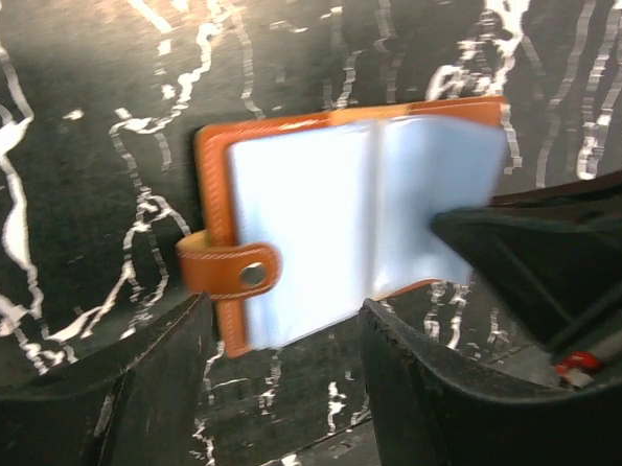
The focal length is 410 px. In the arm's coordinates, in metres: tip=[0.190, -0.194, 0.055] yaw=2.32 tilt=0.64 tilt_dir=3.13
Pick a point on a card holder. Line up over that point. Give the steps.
Card holder: pixel (233, 263)
Spot straight below the gripper: (266, 288)
Offset right in the picture ~ -0.012 m
Offset up in the picture ~ 0.013 m
Picture right, in the arm's axes = (cos(yaw), sin(yaw)) = (cos(2.32), sin(2.32)) = (-0.681, 0.732)
Picture up, in the arm's axes = (-sin(yaw), cos(yaw)) = (-0.732, -0.681)
Move = offset right * picture right + offset up * picture up = -0.012 * (-0.681, 0.732) + 0.013 * (-0.732, -0.681) = (-0.001, -0.018) m
Target = tip + move = (0.190, -0.194) + (-0.001, -0.018) = (0.189, -0.212) m
Distance to move = sqrt((-0.001)**2 + (-0.018)**2) = 0.018 m
Lined up to begin with (within 0.02 m)? 0.018 < 0.02, so yes
